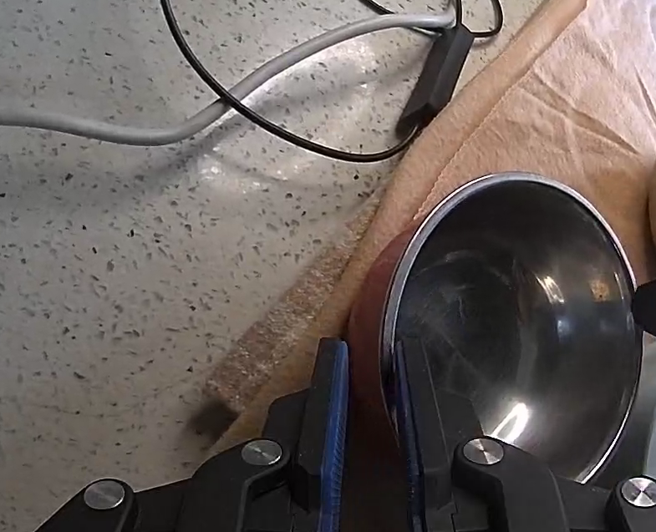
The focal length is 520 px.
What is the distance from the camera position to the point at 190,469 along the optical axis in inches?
7.24

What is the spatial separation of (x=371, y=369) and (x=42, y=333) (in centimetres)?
12.5

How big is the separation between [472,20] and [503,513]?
0.943 ft

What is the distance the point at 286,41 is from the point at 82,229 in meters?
0.127

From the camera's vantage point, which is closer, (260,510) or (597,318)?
(260,510)

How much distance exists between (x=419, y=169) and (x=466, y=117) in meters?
0.039

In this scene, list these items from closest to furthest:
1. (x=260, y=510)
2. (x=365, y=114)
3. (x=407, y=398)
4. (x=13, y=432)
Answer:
(x=260, y=510) → (x=407, y=398) → (x=13, y=432) → (x=365, y=114)

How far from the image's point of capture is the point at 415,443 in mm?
86

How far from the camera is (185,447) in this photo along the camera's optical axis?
185 millimetres

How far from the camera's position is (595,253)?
0.168 metres

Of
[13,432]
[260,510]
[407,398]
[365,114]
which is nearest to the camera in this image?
[260,510]

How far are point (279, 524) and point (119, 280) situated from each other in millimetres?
138

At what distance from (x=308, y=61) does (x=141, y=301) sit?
0.133 m

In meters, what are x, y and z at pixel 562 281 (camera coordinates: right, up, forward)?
(0.086, -0.007, 0.176)

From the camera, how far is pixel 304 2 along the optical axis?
9.22 inches

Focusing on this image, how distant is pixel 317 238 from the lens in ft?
0.715

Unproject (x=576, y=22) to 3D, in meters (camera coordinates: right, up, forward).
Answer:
(0.145, 0.143, 0.253)

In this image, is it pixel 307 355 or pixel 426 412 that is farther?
pixel 307 355

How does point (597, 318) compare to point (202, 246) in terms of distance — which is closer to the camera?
point (597, 318)

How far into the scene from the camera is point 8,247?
0.170m

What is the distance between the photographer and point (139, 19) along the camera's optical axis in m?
0.201

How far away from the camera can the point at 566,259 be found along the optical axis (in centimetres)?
17.3

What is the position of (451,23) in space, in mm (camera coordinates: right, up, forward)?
(67, 134, 256)
